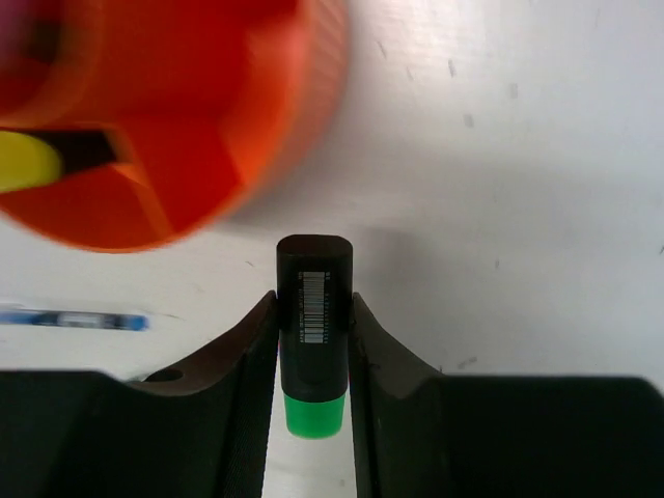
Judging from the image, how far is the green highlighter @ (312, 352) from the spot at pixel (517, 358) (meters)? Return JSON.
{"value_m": 0.142}
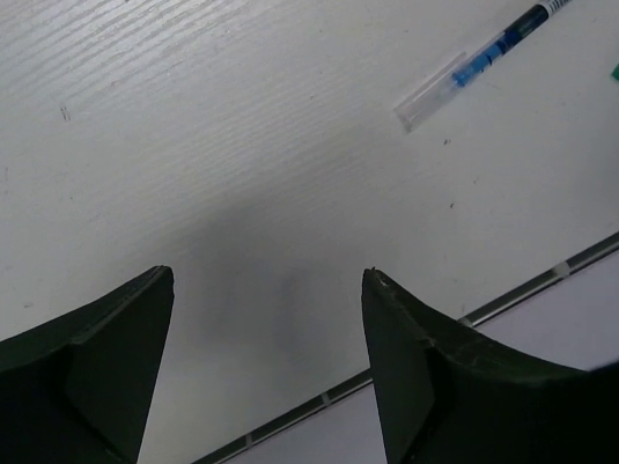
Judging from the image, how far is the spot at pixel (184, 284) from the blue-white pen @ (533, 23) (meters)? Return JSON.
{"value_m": 0.216}
